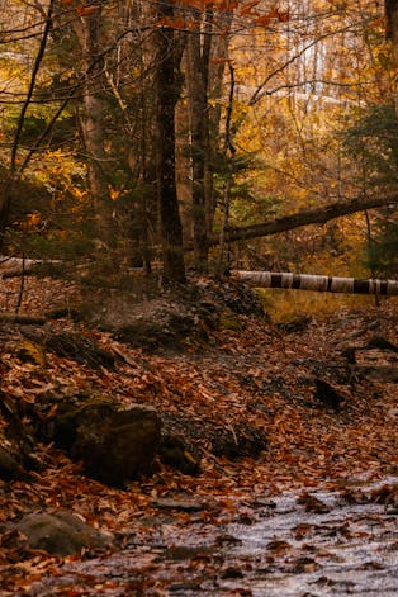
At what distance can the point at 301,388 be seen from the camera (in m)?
13.8

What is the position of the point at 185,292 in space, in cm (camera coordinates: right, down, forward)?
(-19, -10, 1590)

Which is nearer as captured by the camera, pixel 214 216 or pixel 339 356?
pixel 339 356

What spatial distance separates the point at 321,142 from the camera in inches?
1412

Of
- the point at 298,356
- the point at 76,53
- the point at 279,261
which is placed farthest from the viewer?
the point at 279,261

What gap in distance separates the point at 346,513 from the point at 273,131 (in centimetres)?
2976

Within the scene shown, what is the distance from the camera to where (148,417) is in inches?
375

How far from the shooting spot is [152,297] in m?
14.6

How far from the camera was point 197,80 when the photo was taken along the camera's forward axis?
18.0m

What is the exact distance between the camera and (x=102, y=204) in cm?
1432

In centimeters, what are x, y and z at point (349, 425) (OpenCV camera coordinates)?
(188, 158, 1305)

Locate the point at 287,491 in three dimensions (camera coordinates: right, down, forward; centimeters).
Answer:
(83, 180, 984)

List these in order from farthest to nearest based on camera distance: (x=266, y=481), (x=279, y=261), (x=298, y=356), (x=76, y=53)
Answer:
(x=279, y=261), (x=298, y=356), (x=76, y=53), (x=266, y=481)

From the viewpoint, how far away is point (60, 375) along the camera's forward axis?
10.3m

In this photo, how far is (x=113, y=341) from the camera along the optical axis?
12.7 m

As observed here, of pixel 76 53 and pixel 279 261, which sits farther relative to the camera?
pixel 279 261

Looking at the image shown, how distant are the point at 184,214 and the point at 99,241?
32.4 ft

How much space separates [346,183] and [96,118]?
57.3 ft

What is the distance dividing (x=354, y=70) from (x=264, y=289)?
6.40 meters

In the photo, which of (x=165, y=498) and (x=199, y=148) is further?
(x=199, y=148)

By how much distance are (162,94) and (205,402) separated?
5.23 m

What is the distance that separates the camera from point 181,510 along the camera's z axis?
8925 mm

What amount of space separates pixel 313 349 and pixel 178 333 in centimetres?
393
